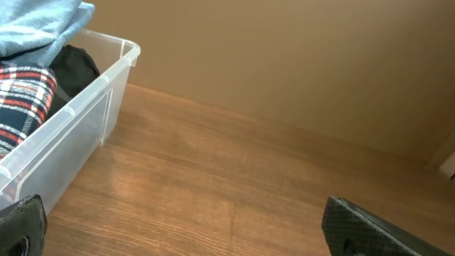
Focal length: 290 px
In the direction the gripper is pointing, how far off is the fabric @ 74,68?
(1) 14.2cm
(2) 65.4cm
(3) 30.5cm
3
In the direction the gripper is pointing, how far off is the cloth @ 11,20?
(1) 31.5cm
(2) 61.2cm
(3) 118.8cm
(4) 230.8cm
1
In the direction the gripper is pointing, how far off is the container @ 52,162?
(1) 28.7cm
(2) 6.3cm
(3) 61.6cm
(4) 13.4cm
4
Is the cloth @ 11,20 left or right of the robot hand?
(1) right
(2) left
2
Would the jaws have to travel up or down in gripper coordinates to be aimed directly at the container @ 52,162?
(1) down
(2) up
1
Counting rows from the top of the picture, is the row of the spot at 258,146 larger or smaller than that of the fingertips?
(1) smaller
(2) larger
1
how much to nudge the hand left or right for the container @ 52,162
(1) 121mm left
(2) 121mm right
1
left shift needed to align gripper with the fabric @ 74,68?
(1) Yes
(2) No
1
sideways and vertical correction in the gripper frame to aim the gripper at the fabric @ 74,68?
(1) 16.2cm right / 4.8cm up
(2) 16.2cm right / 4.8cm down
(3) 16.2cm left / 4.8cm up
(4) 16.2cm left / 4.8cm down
4
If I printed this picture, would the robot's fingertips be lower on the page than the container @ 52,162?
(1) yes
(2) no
1
